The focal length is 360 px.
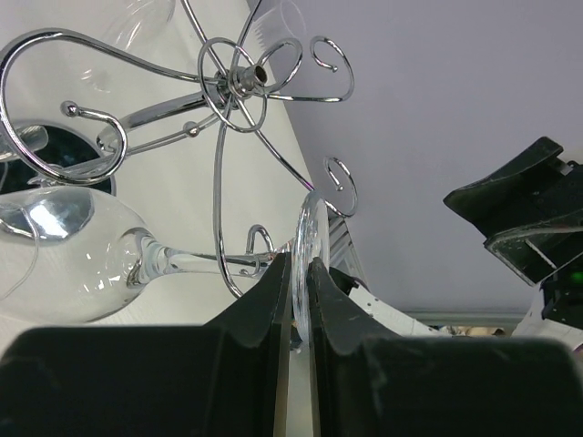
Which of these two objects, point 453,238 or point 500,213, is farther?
point 453,238

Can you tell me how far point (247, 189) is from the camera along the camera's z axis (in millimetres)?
668

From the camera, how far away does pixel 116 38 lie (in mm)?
500

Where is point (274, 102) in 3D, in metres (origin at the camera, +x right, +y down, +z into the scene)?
(-0.047, -0.253, 0.770)

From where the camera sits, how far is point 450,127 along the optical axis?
2.283 ft

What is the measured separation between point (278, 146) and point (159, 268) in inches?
24.28

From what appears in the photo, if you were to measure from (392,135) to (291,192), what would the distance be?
0.821ft

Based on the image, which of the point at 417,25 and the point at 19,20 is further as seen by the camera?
the point at 417,25

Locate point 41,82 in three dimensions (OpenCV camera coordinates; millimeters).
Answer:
(-302, -162, 417)

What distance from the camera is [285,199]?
756 mm

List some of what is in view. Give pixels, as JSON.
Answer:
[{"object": "clear wine glass", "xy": [64, 246]}]

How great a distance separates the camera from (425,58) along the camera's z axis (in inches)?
26.26

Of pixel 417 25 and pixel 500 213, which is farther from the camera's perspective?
pixel 417 25

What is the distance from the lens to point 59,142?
40.7 cm

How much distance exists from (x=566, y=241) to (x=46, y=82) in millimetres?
570

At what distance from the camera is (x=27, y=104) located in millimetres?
403

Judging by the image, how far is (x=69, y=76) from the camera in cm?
44.3

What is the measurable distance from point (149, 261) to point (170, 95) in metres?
0.464
